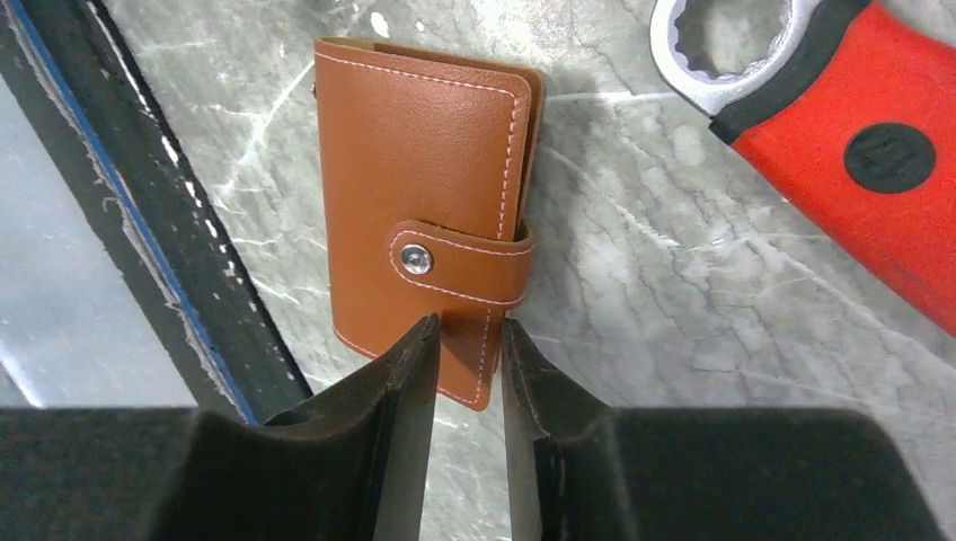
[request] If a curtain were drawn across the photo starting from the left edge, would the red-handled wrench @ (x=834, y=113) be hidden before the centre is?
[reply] No.
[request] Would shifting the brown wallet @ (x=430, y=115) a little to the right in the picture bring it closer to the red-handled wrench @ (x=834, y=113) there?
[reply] Yes.
